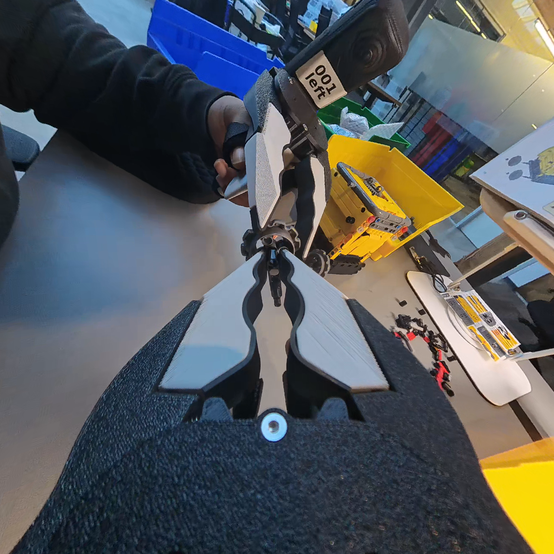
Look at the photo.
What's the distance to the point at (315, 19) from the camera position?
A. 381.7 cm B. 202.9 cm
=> A
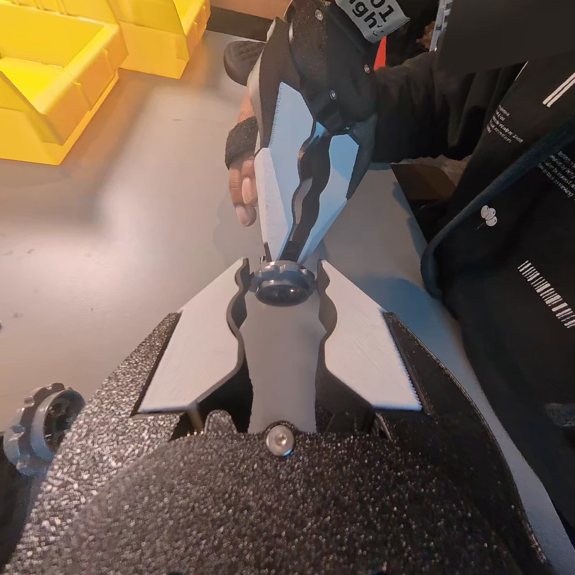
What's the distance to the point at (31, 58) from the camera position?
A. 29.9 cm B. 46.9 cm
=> A
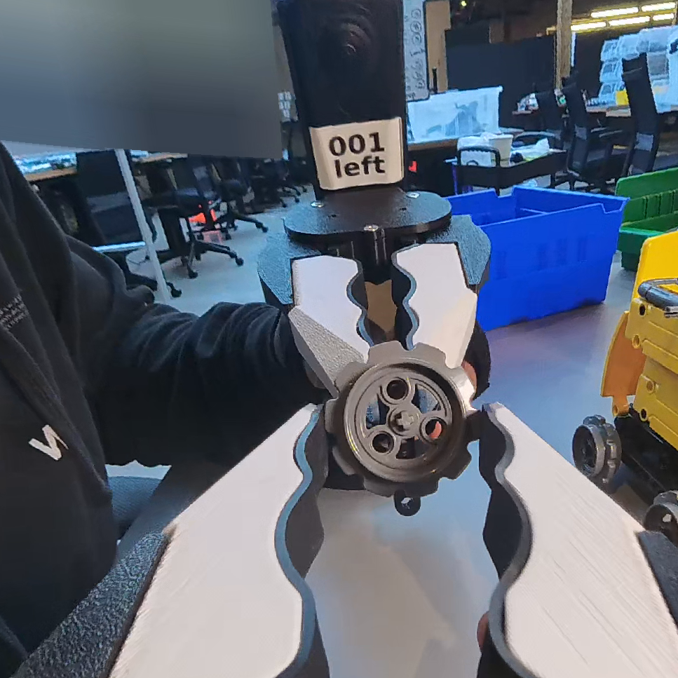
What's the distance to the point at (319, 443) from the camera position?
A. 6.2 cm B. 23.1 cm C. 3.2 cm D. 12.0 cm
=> D
